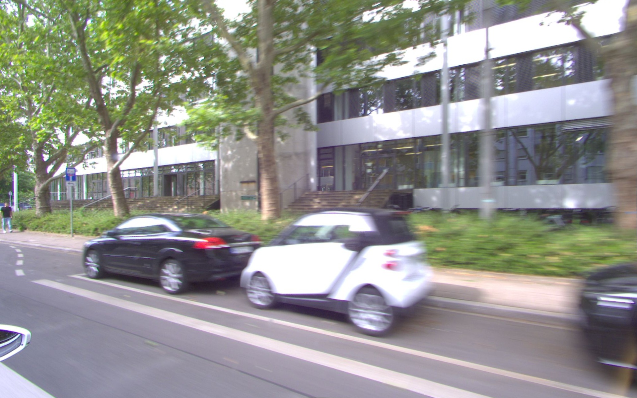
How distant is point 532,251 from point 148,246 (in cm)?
752

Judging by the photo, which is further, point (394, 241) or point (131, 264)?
point (131, 264)

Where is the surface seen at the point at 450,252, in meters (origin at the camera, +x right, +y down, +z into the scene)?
(2.87, 1.01, 7.14)

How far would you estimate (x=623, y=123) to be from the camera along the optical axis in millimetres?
6244

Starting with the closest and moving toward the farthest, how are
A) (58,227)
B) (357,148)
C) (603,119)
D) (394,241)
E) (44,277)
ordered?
1. (394,241)
2. (44,277)
3. (603,119)
4. (58,227)
5. (357,148)

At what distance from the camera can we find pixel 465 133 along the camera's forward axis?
18.9m

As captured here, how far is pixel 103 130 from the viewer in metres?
18.2

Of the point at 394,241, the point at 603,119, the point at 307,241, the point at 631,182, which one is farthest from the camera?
the point at 603,119

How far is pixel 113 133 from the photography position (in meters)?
14.9

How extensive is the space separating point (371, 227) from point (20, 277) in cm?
797

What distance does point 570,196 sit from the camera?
53.3ft

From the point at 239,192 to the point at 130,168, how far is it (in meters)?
22.2

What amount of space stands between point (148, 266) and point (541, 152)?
26.9m

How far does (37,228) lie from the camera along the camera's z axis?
18340mm

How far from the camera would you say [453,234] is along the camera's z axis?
24.8ft

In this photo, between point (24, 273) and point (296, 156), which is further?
point (296, 156)

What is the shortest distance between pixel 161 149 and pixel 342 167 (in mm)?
20583

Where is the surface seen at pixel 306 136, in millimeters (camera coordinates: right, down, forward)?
(-774, -4018, 19927)

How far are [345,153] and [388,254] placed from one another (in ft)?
72.2

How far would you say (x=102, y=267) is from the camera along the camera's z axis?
7.03 metres

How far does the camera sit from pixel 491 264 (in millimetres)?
6741

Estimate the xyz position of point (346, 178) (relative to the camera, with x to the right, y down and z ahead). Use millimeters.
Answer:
(2037, -1841, 23707)
